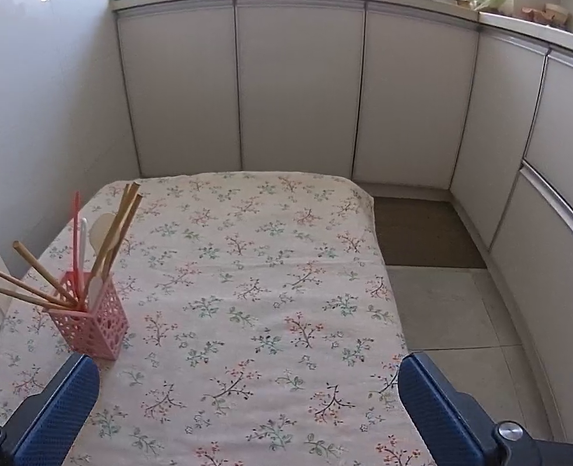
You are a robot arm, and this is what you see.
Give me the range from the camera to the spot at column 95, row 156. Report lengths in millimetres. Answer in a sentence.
The camera is separated from the spot at column 95, row 156 by 949mm.

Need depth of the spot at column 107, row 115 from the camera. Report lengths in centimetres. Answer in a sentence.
Measured from the camera, the spot at column 107, row 115 is 99.7cm away.

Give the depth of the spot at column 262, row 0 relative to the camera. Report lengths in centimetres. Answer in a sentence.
The spot at column 262, row 0 has a depth from the camera of 92.9cm.

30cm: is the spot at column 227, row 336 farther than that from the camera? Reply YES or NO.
YES

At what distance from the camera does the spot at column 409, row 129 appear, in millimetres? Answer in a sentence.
In camera coordinates, the spot at column 409, row 129 has a depth of 1171mm.

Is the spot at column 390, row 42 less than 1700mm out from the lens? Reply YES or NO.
YES

